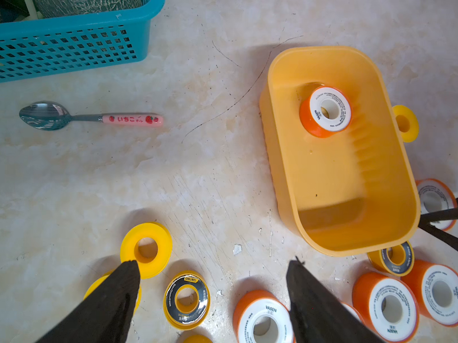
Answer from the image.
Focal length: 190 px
Operator: From the camera's view, can you rule out the orange spool at (384, 300) being to the left of the plain yellow spool at (151, 266)?
Robot: yes
Operator: To drag the orange spool at (384, 300) away from the plain yellow spool at (151, 266), should I pull it leftward in the picture?
Robot: no
